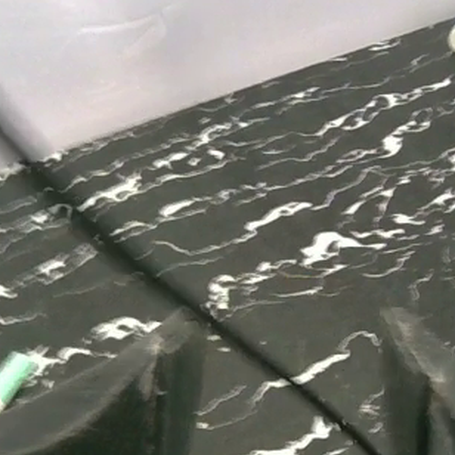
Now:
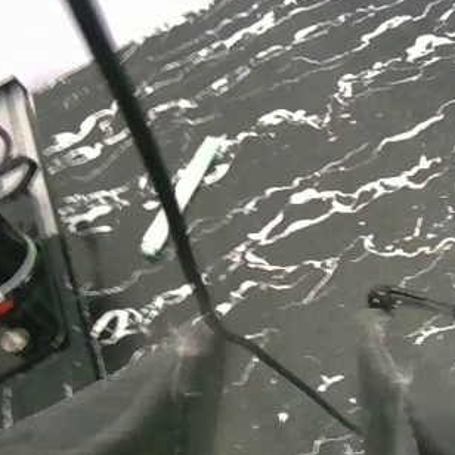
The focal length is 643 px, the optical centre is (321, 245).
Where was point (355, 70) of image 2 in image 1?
[235, 270]
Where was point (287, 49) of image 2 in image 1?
[150, 228]
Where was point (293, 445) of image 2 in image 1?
out of view
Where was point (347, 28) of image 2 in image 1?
[230, 210]
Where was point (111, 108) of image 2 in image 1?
out of view
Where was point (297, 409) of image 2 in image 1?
out of view
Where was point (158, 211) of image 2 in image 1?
out of view
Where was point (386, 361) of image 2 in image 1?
on the gripper
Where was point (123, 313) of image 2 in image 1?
out of view
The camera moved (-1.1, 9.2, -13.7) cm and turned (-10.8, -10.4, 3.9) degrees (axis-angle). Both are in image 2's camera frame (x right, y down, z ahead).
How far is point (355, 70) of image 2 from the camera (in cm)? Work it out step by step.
Match in image 1: (235, 270)
Lens distortion: small
Corrected for the turn = (235, 270) rotated by (10.8, 10.4, -3.9) degrees = (350, 150)
Parallax in y = 150 - 70 = 80 px
Pixels from centre = 150 - 245 = -95 px
Depth = (focal length * move down - pixels from centre * move ahead) / parallax = (643 * 9.2 - (-95) * (-13.7)) / 80 = (5915.6 - 1301.5) / 80 = 4614.1 / 80 = 57.7 cm
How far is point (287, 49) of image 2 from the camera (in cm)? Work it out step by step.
Match in image 1: (150, 228)
Lens distortion: small
Corrected for the turn = (150, 228) rotated by (10.8, 10.4, -3.9) degrees = (264, 115)
Parallax in y = 115 - 49 = 66 px
Pixels from centre = 115 - 245 = -130 px
Depth = (focal length * move down - pixels from centre * move ahead) / parallax = (643 * 9.2 - (-130) * (-13.7)) / 66 = (5915.6 - 1781) / 66 = 4134.6 / 66 = 62.6 cm
